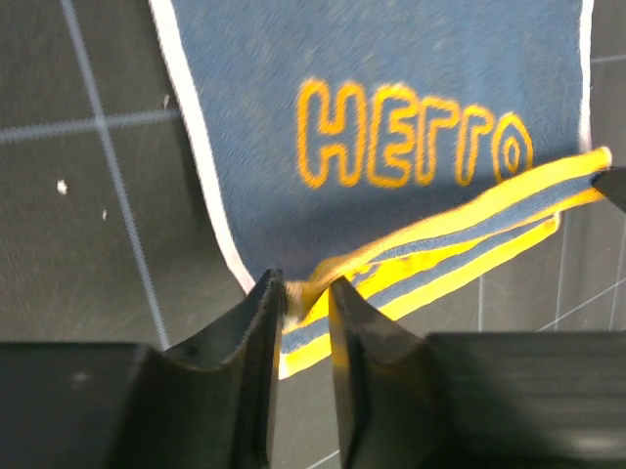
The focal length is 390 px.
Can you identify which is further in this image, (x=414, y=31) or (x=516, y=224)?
(x=516, y=224)

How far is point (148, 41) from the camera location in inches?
5.68

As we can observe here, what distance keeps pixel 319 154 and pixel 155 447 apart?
155 mm

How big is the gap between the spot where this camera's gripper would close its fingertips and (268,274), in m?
0.015

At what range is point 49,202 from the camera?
14.1cm

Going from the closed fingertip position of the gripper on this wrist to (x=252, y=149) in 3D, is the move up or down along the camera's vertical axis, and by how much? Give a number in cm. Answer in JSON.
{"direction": "up", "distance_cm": 5.6}

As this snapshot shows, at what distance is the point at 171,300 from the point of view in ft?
0.563

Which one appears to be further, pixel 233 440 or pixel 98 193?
pixel 98 193

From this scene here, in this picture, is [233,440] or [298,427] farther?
[298,427]

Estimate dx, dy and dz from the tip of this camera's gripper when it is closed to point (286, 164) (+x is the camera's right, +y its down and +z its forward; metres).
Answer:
(-0.009, -0.051, 0.026)

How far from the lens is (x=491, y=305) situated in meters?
0.291

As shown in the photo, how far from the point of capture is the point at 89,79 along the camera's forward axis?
0.138 meters

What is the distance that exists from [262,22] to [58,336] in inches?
6.08

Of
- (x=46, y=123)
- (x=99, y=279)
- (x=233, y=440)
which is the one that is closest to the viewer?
(x=233, y=440)

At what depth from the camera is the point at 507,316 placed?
0.305m

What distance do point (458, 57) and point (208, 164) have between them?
0.153m

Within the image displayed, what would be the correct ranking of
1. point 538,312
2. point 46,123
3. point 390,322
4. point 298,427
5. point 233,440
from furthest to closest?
point 538,312
point 298,427
point 46,123
point 390,322
point 233,440

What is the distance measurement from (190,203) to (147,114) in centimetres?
3.9

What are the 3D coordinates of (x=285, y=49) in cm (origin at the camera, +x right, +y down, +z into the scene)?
(-1.3, -8.3, 17.0)

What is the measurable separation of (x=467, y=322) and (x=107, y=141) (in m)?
0.255

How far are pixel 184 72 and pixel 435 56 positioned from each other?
13.4 cm

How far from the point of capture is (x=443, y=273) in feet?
0.782

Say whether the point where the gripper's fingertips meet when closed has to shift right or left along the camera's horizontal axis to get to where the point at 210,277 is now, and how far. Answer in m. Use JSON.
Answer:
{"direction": "left", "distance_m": 0.044}

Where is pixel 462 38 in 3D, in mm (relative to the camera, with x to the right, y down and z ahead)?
(83, -111, 213)

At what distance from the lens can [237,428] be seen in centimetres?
6.6

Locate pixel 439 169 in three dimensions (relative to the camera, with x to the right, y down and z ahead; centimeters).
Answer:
(7.1, -3.8, 21.7)

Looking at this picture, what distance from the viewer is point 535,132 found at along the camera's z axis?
9.86 inches
